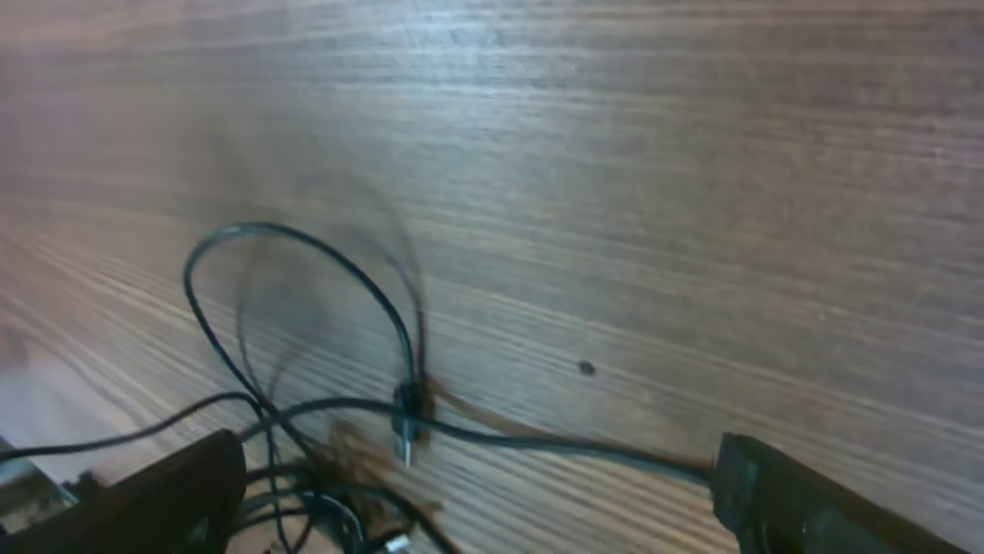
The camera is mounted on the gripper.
<question>From the fingertips, how far forward (along the gripper axis) is the small plug at (408, 397)? Answer in a sentence.</question>
<answer>The forward offset of the small plug at (408, 397) from the gripper's fingertips along the tool axis is 87 millimetres.</answer>
<question>can u tell if the small plug at (408, 397) is left or right of gripper
Answer in a sentence.</question>
<answer>Aligning the TCP with the small plug at (408, 397) requires a shift to the left.</answer>
